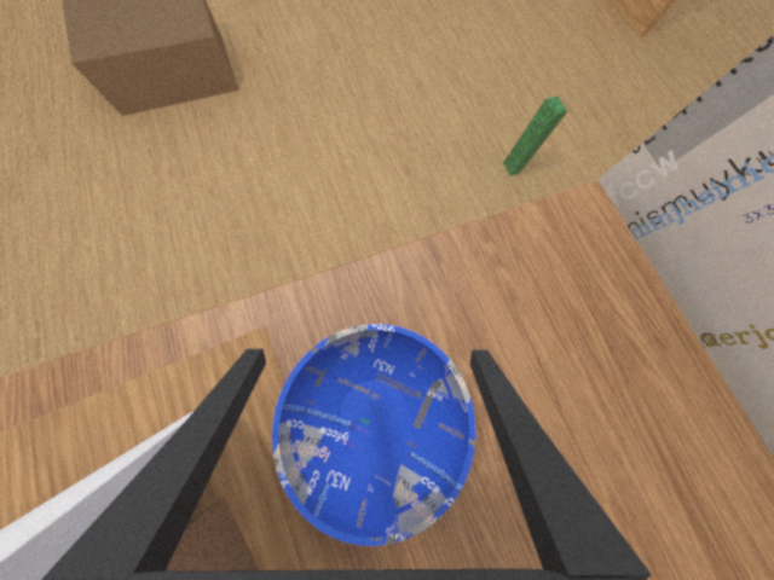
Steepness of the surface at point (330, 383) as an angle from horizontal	37 degrees
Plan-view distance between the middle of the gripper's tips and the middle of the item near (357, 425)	4.1 cm
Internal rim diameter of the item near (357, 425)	12.5 cm
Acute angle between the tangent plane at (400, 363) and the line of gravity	51 degrees
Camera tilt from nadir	16 degrees
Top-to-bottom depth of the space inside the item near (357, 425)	4.3 cm
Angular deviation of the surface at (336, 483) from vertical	46 degrees
